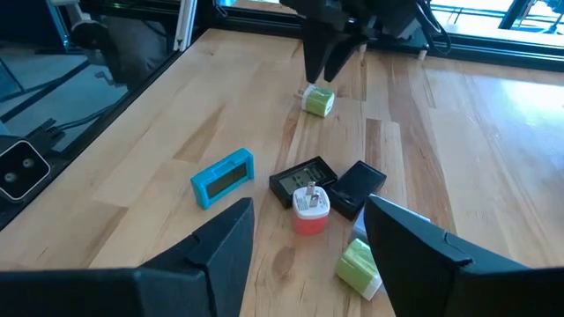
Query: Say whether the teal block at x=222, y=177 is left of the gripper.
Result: Yes.
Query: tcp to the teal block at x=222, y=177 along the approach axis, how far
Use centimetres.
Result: 15.1
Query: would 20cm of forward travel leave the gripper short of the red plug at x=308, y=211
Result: No.
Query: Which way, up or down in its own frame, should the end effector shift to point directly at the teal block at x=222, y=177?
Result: down
